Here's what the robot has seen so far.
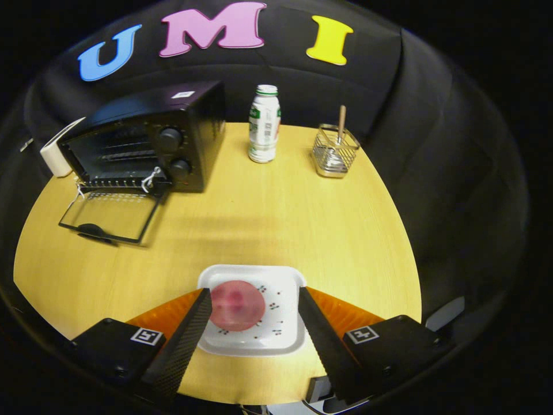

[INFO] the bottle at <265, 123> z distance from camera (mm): 338
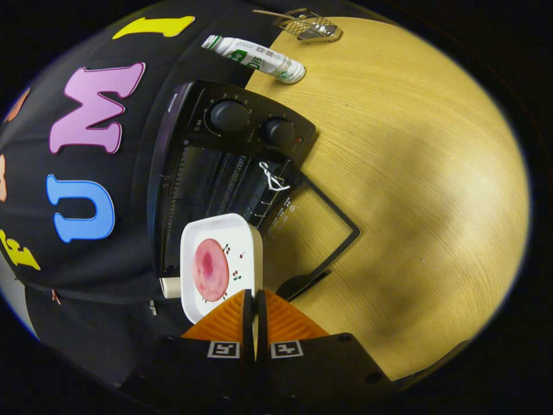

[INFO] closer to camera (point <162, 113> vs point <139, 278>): point <162, 113>
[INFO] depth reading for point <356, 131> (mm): 201
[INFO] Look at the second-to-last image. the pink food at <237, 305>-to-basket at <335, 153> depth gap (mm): 162
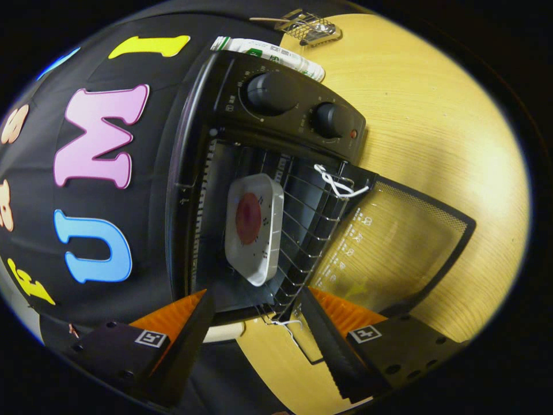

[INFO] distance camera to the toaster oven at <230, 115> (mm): 102
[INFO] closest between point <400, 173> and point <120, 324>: point <120, 324>
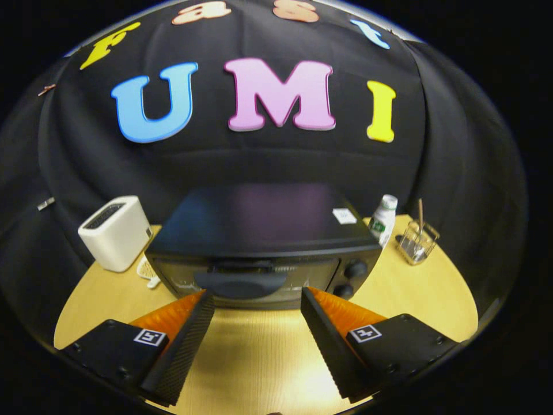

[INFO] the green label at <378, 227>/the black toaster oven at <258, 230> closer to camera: black toaster oven
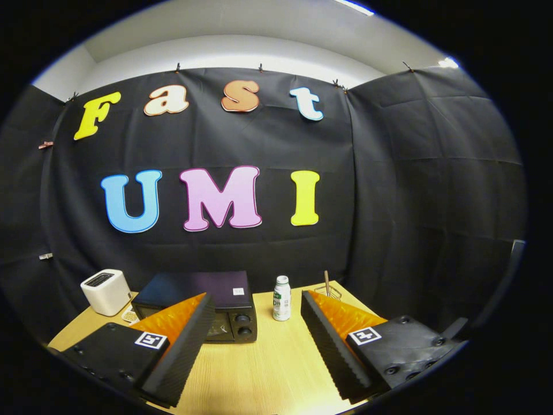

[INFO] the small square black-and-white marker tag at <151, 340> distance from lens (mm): 49
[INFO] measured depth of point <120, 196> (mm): 698
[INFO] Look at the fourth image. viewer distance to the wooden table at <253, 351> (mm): 209
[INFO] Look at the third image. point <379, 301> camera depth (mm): 163
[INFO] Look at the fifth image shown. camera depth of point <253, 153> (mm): 929
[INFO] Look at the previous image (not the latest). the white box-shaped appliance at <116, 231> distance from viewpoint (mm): 321
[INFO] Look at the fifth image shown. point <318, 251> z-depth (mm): 1029
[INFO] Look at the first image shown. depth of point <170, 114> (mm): 200
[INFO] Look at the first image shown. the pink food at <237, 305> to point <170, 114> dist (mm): 320
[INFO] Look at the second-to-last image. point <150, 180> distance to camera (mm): 621
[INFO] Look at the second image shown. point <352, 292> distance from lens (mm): 203
